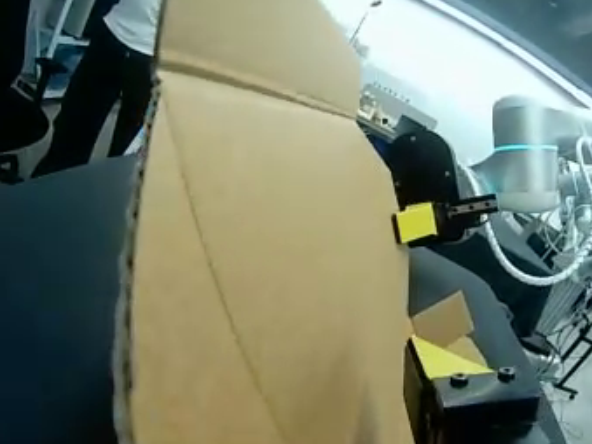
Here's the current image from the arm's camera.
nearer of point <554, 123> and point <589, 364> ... point <554, 123>
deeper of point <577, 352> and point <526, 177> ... point <577, 352>
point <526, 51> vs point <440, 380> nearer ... point <440, 380>
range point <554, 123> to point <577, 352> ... 268.4 cm
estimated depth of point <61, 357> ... 20.7 cm
